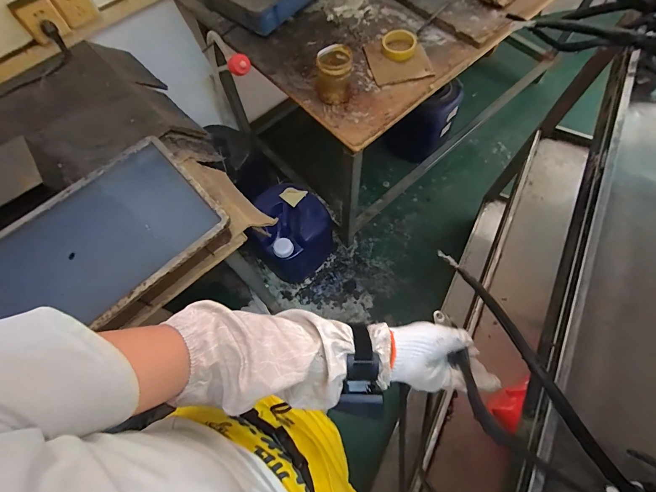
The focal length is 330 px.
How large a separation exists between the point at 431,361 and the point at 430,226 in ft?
4.205

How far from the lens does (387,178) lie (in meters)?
1.687

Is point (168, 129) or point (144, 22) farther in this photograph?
point (144, 22)

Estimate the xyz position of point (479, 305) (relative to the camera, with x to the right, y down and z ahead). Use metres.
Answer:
(0.385, 0.152, 0.829)

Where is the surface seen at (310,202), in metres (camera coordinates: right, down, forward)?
(-0.068, -0.163, 1.235)

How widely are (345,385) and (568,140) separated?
43.84 inches

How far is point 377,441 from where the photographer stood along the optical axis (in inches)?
41.91

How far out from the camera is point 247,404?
12.89 inches

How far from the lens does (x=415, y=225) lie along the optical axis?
160.8 cm

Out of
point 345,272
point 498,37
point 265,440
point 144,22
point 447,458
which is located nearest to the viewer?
point 265,440

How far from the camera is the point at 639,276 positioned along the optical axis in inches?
18.35

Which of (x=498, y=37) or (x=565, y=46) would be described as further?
(x=498, y=37)

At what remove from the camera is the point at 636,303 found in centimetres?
45.8

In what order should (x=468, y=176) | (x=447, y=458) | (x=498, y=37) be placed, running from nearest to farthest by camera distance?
(x=447, y=458) < (x=498, y=37) < (x=468, y=176)

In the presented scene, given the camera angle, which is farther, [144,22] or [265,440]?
[144,22]

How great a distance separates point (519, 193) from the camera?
3.177 ft

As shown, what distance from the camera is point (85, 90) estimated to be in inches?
33.83

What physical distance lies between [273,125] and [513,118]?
1.300 metres

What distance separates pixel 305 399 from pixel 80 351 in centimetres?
23.0

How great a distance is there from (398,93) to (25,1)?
941 mm

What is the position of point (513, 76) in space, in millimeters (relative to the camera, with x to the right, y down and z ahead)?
(1080, -989, 1901)

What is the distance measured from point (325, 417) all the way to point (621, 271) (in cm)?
52.2

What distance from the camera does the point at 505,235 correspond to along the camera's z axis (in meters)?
0.927
